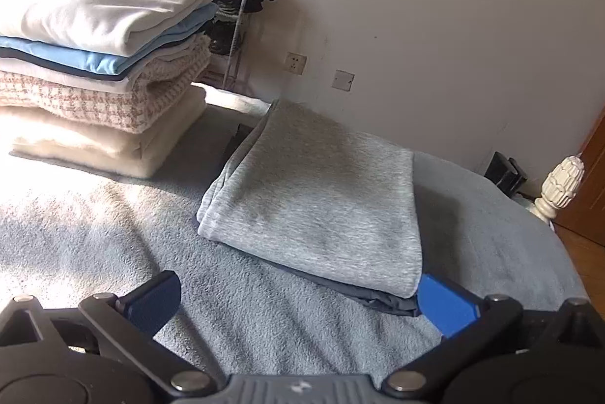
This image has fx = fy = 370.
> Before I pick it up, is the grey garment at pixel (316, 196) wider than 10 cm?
yes
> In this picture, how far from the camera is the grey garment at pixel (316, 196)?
37.7 cm
